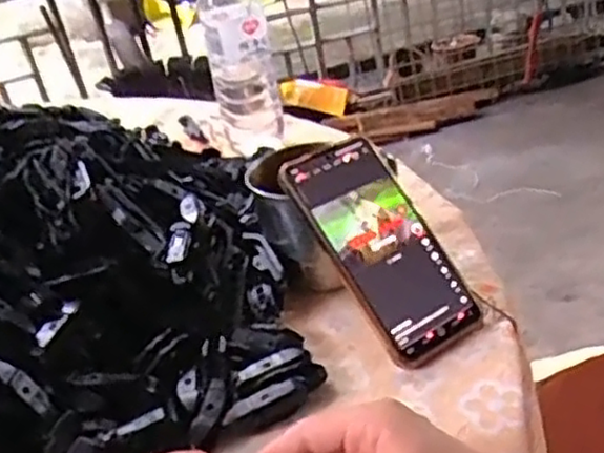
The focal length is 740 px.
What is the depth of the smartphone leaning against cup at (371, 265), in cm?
53.1
